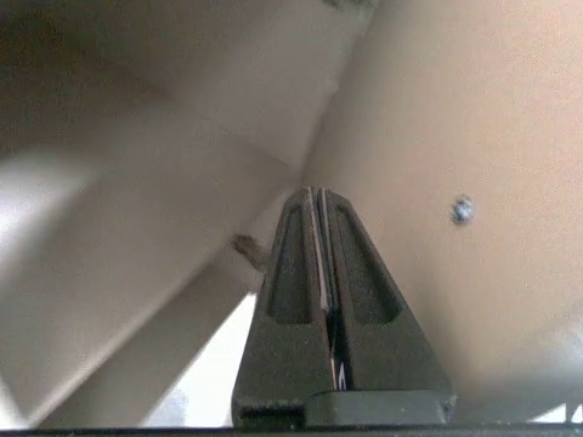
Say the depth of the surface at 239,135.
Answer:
48.0 cm
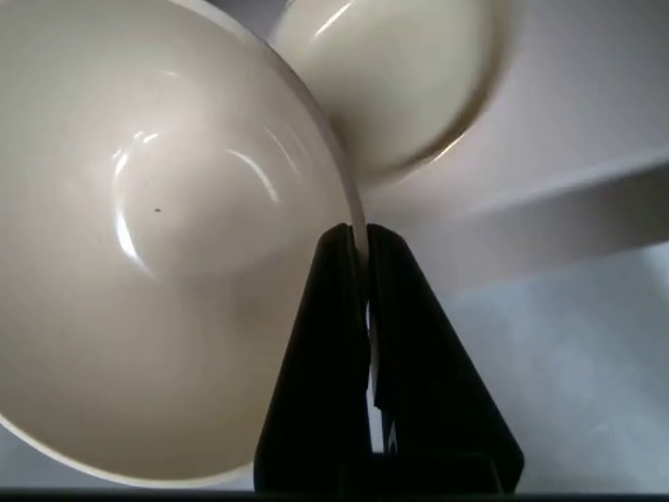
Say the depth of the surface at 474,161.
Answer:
24.3 cm
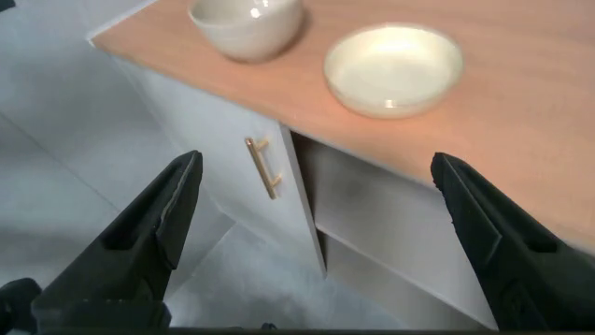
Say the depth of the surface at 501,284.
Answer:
7.9 cm
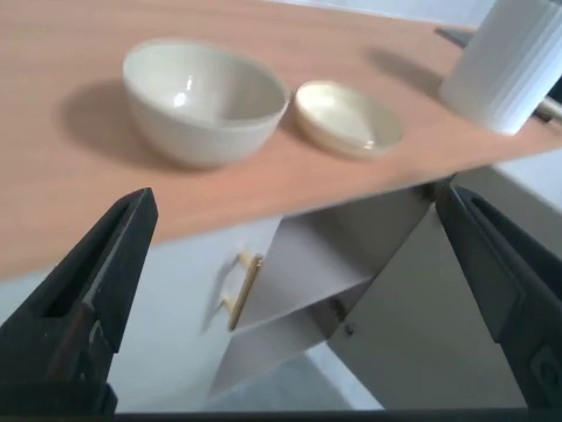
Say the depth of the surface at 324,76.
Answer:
60.1 cm
